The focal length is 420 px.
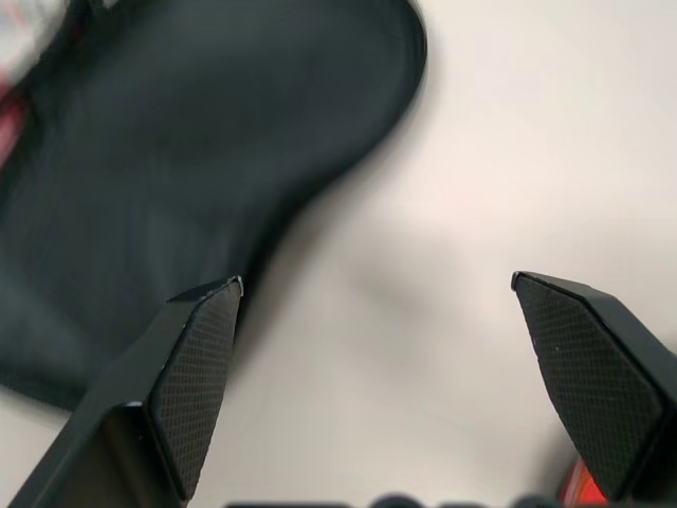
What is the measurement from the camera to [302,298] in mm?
176

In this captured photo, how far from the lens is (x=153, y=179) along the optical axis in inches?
7.46

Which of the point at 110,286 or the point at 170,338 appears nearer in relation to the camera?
the point at 170,338

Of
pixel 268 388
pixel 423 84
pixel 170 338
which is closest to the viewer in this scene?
pixel 170 338

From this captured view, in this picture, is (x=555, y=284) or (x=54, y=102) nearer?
(x=555, y=284)

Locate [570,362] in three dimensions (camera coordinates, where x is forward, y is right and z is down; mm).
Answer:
(80, 46, 21)

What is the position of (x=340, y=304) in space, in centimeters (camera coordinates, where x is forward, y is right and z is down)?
(17.5, 0.3, 2.1)

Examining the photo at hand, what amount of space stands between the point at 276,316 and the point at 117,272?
0.068 m

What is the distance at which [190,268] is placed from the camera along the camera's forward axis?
17.4cm

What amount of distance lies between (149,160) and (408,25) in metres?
0.161

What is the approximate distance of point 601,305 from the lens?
0.075 metres

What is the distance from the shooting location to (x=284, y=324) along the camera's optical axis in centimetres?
17.1

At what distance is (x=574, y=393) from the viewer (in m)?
0.078

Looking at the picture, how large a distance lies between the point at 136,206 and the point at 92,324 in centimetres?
5.3

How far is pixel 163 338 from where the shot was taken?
0.070m

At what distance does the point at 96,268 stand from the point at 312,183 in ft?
0.326

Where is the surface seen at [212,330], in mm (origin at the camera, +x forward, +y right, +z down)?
(82, -24, 15)

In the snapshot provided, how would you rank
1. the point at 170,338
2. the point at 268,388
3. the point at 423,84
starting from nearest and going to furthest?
the point at 170,338, the point at 268,388, the point at 423,84

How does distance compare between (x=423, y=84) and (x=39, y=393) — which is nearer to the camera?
(x=39, y=393)

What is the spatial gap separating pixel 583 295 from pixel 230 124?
0.572ft

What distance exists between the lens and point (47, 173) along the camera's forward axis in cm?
18.8

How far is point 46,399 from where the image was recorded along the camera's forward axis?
15.5 centimetres

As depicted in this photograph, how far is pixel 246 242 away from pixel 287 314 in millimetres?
36
